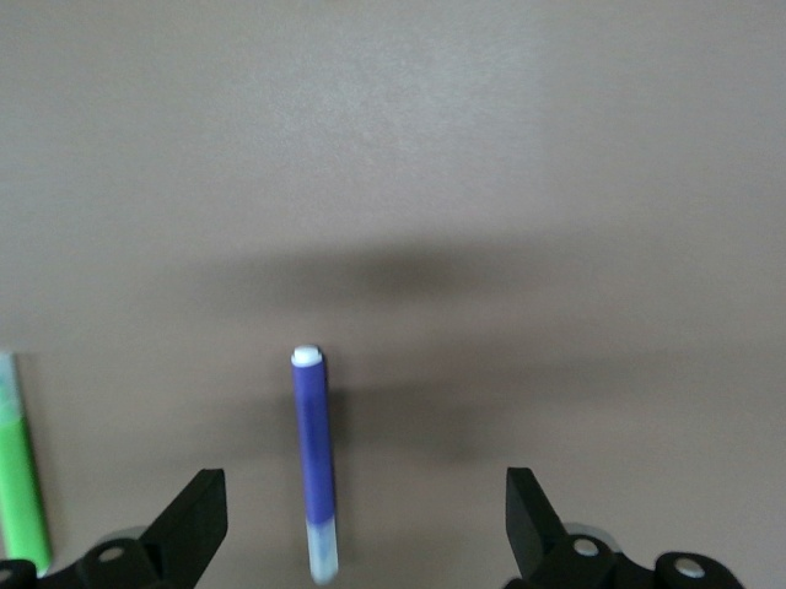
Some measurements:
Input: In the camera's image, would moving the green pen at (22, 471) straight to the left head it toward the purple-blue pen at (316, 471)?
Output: no
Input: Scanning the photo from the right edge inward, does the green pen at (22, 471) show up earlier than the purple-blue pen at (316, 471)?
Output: no
